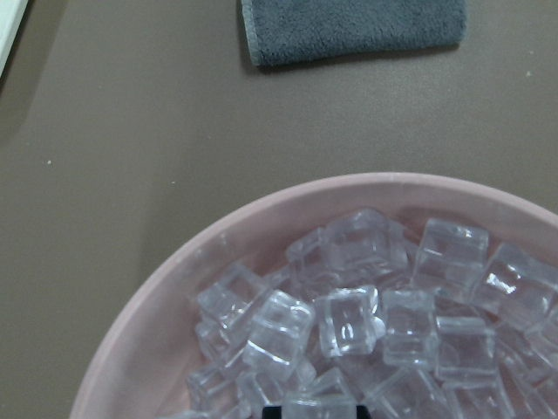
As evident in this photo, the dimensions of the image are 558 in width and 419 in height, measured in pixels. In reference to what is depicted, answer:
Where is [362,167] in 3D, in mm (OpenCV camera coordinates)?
(46, -23, 226)

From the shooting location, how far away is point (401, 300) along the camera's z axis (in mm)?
158

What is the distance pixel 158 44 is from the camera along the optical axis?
24.2 cm

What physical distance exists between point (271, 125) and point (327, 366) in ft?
0.440

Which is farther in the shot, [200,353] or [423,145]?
[423,145]

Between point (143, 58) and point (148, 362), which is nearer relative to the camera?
point (148, 362)

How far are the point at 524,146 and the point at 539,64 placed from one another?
0.049 meters

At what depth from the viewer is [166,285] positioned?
0.144 meters

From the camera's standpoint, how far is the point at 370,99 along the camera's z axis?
9.06 inches

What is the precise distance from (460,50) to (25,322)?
0.291 m

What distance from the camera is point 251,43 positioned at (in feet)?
0.734

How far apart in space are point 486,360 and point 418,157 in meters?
0.112

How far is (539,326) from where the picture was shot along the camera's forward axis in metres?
0.151

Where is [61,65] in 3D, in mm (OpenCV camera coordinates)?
(-132, -86, 243)

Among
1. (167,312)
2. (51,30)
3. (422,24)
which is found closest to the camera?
(167,312)

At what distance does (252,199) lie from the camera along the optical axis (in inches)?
8.92

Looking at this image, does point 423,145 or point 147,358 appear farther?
point 423,145

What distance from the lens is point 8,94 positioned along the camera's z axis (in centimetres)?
24.3

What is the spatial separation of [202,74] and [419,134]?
13.0cm

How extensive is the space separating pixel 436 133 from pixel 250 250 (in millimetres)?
133

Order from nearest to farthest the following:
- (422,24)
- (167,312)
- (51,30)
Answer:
(167,312) → (422,24) → (51,30)

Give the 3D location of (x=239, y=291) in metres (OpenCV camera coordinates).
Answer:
(-0.017, 0.034, 0.163)

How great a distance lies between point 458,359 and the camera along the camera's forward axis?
0.153 m
